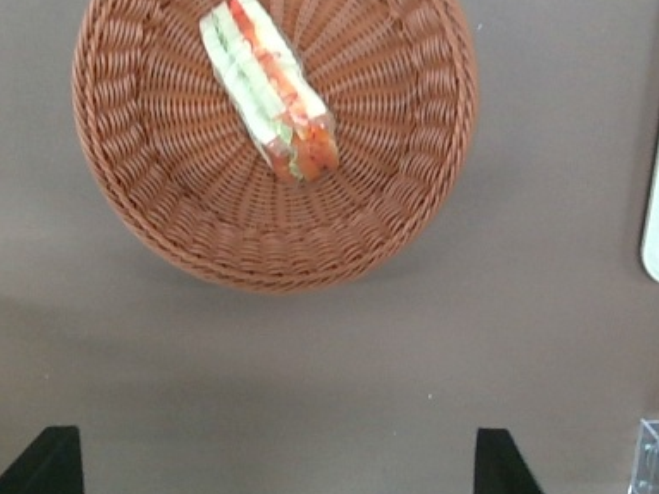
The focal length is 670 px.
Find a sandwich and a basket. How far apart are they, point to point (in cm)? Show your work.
Sandwich: pixel (265, 80), depth ≈ 43.8 cm
Basket: pixel (150, 198), depth ≈ 52.1 cm
Gap in the image plane ≈ 12.4 cm
Depth gap = 52.1 − 43.8 = 8.3 cm
Total distance = √(gap in the image plane² + depth gap²) = √(12.4² + 8.3²) = 14.9 cm
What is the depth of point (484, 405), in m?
0.621
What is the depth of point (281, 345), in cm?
59.8
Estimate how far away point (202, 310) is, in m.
0.587
